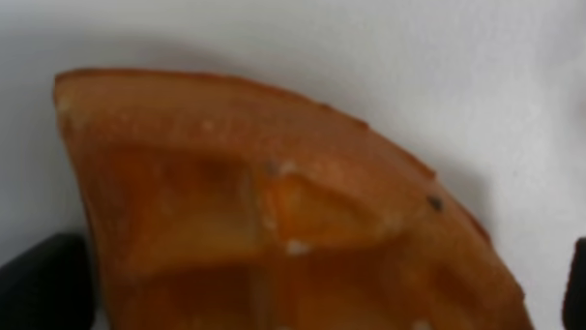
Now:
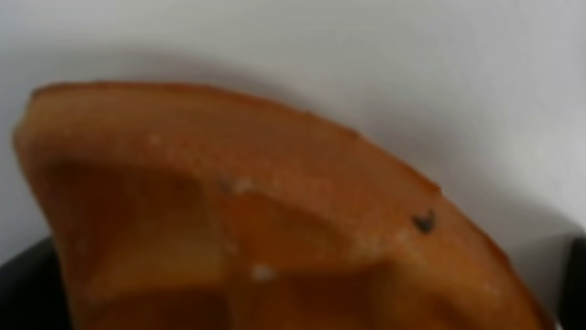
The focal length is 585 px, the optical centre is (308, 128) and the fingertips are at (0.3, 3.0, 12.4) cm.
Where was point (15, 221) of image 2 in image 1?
[18, 219]
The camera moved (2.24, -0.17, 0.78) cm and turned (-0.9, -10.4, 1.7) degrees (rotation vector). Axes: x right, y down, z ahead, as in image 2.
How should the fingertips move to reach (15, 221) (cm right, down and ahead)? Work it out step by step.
Same point in image 1: (18, 219)
Lens distortion: small
Corrected for the turn = (18, 219) rotated by (0.9, 10.4, -1.7) degrees = (143, 210)
Shift in x = 143 − 15 = 128 px
Pixels from centre = 143 − 308 = -165 px
Depth = (focal length × move right − pixels from centre × move ahead) ÷ shift = (585 × 2.24 − (-165) × 0.78) ÷ 128 = (1310.4 − (-128.7)) ÷ 128 = 1439.1 ÷ 128 = 11.2 cm
Right of the camera = (x − centre x) × depth ÷ focal length = (15 − 308) × 11.2 ÷ 585 = -5.6 cm
Down from the camera = (y − centre y) × depth ÷ focal length = (221 − 128) × 11.2 ÷ 585 = 1.8 cm
Offset = (right, down, depth) − fingertips = (-5.6, 1.8, 11.2) − (0.3, 3.0, 12.4) = (-5.9, -1.2, -1.2) cm
Would the fingertips close on that exact spot? no
